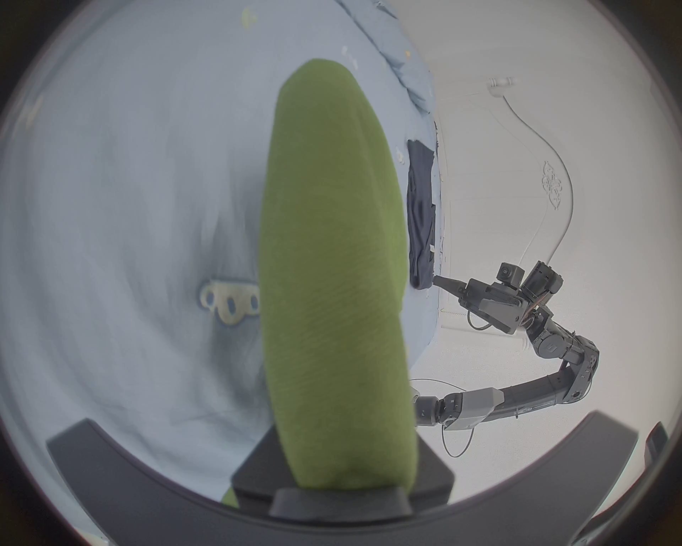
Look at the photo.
distance pixel <480, 354> and pixel <467, 191>
Answer in inches.

29.4 inches

Pixel <210, 209> — depth? Answer in inches.

4.1 inches

Let me know the depth of pixel <480, 354>. Answer in inches.

25.5 inches

Pixel <423, 322> — depth? Answer in inches.

22.8 inches

Depth to pixel <467, 191>, please. Answer in inches.

28.4 inches

